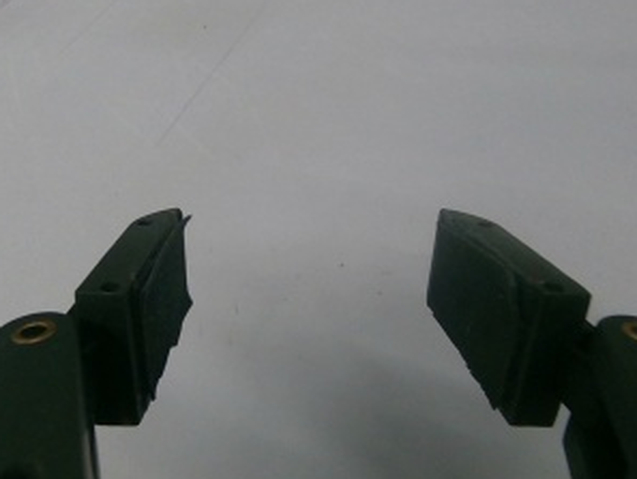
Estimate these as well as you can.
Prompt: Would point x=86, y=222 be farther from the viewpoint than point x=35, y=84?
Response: no

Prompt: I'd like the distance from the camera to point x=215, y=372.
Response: I'd estimate 13.1 cm.

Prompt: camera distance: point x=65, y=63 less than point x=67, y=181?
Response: no

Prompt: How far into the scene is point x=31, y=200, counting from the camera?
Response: Close to 18.8 cm.

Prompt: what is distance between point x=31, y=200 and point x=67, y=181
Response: They're about 1.7 cm apart.

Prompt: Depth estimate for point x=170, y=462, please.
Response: Around 11.8 cm.

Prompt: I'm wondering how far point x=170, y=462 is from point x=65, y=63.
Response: Roughly 24.0 cm.

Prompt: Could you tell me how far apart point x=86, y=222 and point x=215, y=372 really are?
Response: Close to 8.8 cm.

